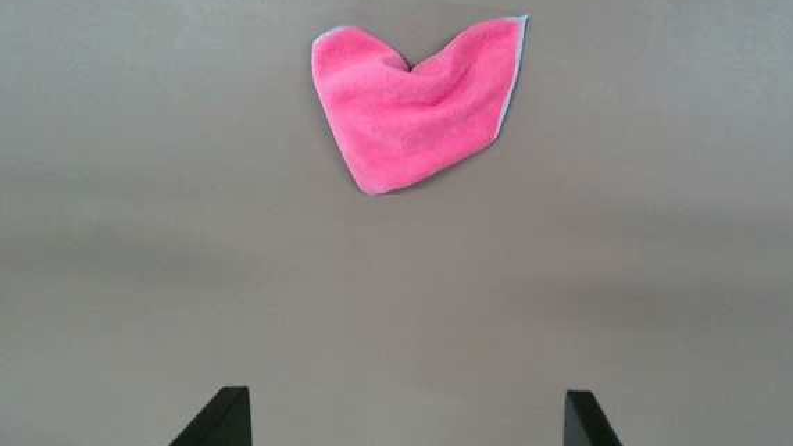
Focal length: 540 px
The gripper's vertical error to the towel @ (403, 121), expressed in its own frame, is 3.9 in up.
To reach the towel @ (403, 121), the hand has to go left.
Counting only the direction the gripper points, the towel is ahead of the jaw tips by 15.2 in.
